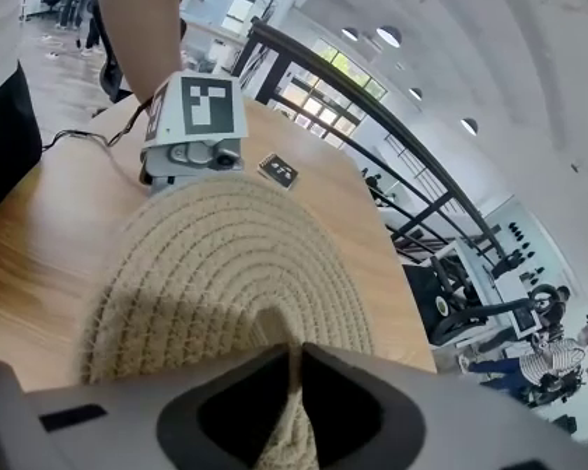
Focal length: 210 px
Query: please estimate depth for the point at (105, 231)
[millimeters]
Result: Approximately 206 millimeters.
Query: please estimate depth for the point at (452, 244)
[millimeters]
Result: Approximately 1545 millimeters.
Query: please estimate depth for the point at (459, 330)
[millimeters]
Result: Approximately 1031 millimeters.
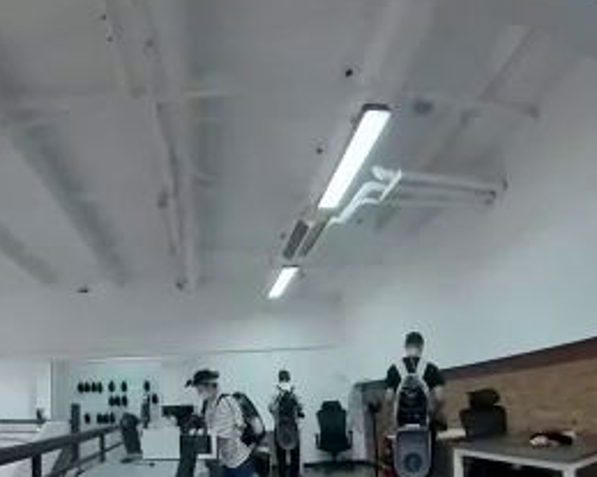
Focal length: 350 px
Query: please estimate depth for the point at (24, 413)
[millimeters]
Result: Approximately 3469 millimeters.
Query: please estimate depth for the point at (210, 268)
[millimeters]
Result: Approximately 5715 millimeters.
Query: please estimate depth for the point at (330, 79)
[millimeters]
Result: Approximately 2854 millimeters.
